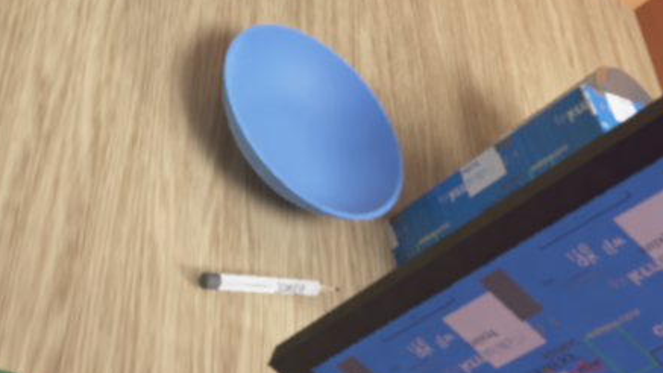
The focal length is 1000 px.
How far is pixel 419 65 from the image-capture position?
0.721 meters

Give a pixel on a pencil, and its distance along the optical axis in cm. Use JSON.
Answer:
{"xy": [261, 284], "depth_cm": 48.7}

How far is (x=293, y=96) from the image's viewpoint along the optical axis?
1.927 ft

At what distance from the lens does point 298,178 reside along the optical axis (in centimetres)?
55.3

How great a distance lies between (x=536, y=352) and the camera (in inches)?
10.41

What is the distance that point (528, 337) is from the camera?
0.262 metres

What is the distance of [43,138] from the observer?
45.0cm
